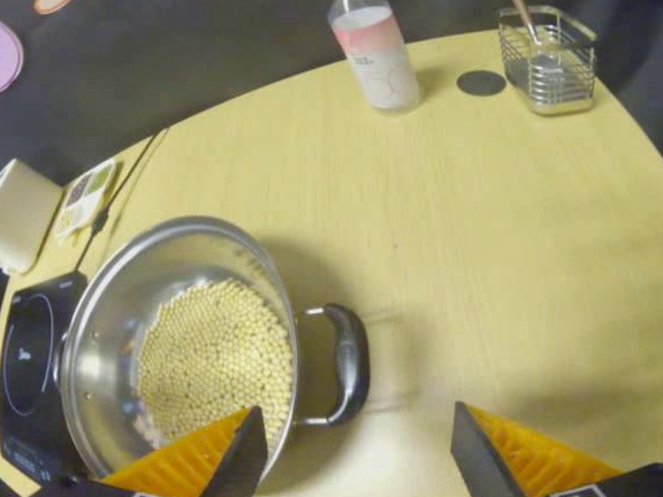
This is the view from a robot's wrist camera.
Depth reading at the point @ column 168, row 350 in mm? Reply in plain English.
Roughly 338 mm.
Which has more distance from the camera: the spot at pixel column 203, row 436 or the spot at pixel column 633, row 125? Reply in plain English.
The more distant is the spot at pixel column 633, row 125.
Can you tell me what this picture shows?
A robot gripper with orange fingers reaches over a light wooden table holding a steel pot of round, pale yellow beans, a black cooktop, a bottle and a wire basket.
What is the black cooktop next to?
The black cooktop is next to the steel pot.
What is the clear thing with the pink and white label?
A bottle
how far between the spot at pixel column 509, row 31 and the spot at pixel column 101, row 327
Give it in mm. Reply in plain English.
Roughly 521 mm in a straight line.
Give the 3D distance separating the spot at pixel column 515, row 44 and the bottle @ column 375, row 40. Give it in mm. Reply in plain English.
I'd say 131 mm.
